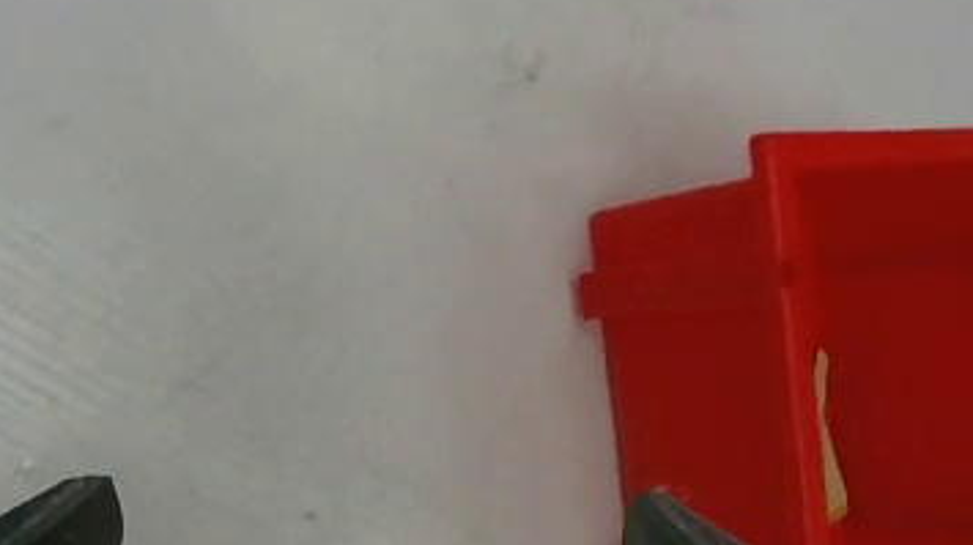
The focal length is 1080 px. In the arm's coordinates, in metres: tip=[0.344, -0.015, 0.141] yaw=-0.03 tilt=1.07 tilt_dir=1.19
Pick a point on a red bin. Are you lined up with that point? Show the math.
Red bin: pixel (867, 250)
Where the gripper would land if lowered vertically: (108, 492)
Gap right in the image ≈ 0.242 m
Gap up in the image ≈ 0.081 m
Image right, in the arm's axes = (cos(yaw), sin(yaw)) = (cos(-0.03), sin(-0.03)) = (1.000, -0.030)
Image up, in the arm's axes = (-sin(yaw), cos(yaw)) = (0.030, 1.000)
Move = gap right * image right + gap up * image up = 0.242 * (1.000, -0.030) + 0.081 * (0.030, 1.000) = (0.244, 0.074) m
Goal = tip + move = (0.344, -0.015) + (0.244, 0.074) = (0.588, 0.059) m
Length of the move = sqrt(0.244^2 + 0.074^2) = 0.255 m
Lined up (within 0.02 m)? 0.255 >= 0.02, so no
